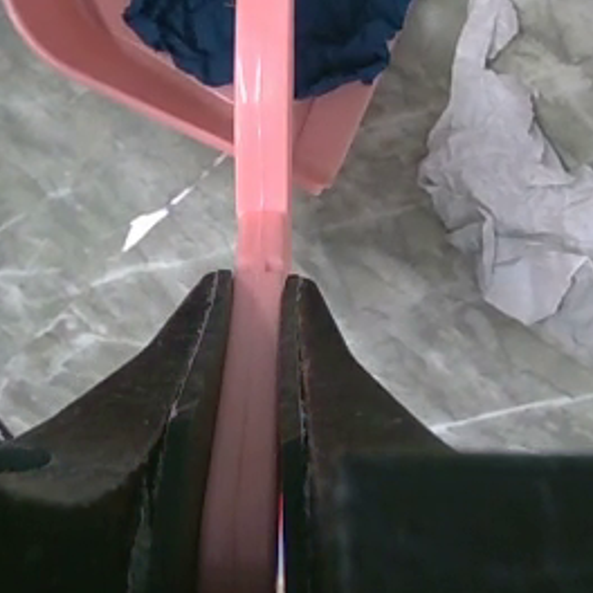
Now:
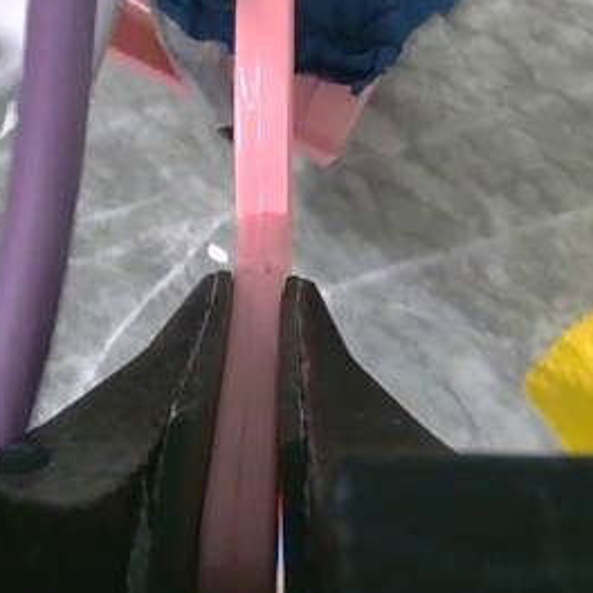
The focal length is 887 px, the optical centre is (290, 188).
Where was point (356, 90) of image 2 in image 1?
moved
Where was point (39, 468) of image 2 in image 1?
on the gripper
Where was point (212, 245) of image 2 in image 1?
hidden
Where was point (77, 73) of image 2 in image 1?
moved
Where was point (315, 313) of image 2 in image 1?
on the gripper
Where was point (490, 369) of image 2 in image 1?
out of view
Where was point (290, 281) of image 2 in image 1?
on the gripper
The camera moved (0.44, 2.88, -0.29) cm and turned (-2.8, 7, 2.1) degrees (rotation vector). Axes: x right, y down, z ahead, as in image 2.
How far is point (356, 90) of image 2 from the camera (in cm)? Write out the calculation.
Match in image 1: it moved, so can't triangulate
Depth ~ 27.4 cm
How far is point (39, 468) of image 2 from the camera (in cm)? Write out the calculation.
Match in image 1: it moves with the camera, so can't triangulate
Depth ~ 7.0 cm
